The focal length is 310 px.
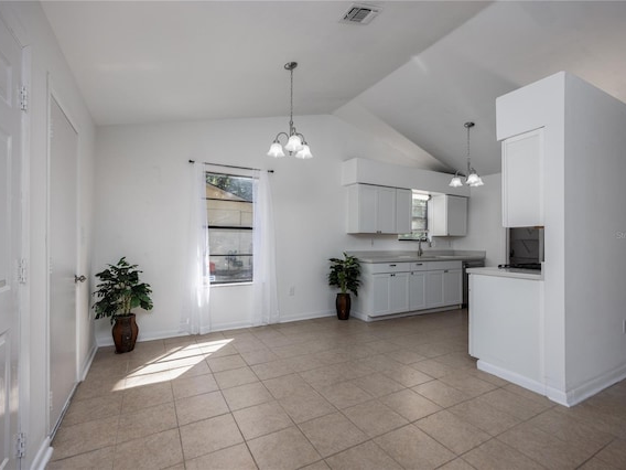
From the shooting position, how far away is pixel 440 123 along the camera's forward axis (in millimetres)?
4733

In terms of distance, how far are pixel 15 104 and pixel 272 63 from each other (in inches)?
82.1

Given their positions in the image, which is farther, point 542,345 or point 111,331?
point 111,331

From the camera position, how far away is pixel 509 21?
2.87 metres

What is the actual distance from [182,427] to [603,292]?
3.52 meters

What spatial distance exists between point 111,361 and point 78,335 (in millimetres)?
667

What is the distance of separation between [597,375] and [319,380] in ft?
7.58

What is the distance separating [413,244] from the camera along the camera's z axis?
6.09 meters

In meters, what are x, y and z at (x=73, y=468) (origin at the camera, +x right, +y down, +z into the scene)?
(-1.31, 1.27, 1.66)

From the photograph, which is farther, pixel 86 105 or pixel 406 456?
pixel 86 105

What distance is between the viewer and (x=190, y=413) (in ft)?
7.28

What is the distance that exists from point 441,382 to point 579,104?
252cm

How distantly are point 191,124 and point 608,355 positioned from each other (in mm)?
5009

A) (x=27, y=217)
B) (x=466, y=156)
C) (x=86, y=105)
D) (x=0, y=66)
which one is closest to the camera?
(x=0, y=66)

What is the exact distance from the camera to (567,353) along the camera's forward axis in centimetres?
241

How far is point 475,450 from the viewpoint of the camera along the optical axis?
1.86 m

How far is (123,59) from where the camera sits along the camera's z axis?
2319 mm

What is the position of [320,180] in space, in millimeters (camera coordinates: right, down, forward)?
(109, -880, 5026)

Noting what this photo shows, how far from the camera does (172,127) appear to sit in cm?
391

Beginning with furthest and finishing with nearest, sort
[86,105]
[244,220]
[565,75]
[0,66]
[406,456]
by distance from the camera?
[244,220], [86,105], [565,75], [406,456], [0,66]

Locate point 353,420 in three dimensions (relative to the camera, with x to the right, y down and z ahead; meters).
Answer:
(0.27, 1.27, 2.15)

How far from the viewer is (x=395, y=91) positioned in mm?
4222
